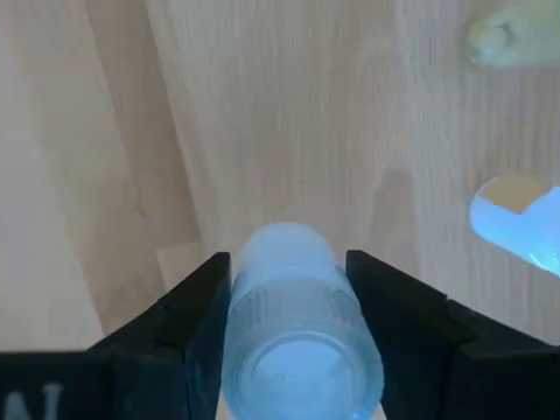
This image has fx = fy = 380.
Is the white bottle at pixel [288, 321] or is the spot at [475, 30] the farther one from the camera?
the spot at [475, 30]
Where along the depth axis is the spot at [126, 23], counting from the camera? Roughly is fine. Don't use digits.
nineteen centimetres
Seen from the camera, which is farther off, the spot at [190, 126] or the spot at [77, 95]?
the spot at [77, 95]
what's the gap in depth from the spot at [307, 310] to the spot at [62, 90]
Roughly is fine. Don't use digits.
twelve centimetres
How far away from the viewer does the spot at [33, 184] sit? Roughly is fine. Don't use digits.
twenty-one centimetres
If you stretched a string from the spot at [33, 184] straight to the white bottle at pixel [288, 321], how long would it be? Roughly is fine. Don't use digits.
twenty centimetres
